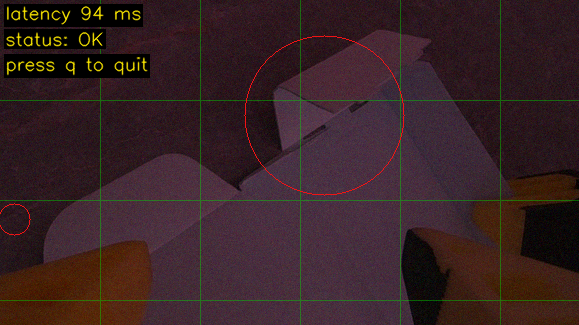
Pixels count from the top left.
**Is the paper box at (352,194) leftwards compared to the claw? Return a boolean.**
false

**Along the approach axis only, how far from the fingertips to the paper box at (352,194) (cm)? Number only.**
12.3

